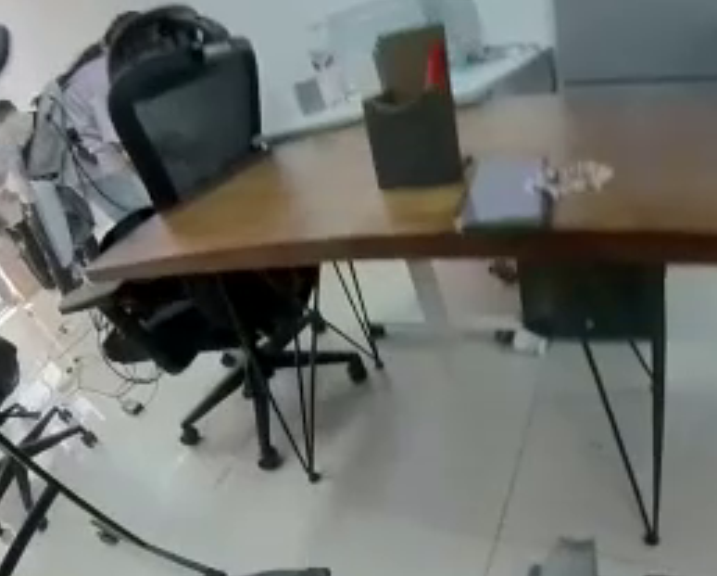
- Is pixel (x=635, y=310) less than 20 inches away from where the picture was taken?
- No.
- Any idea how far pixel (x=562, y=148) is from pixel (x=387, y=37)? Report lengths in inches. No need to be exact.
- Around 9 inches.
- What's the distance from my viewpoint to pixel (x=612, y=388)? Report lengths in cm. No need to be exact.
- Around 97 centimetres.
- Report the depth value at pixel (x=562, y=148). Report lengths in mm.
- Around 449 millimetres.
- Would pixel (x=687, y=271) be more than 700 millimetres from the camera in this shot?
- Yes.
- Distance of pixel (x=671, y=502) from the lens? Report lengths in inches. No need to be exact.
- Around 26 inches.
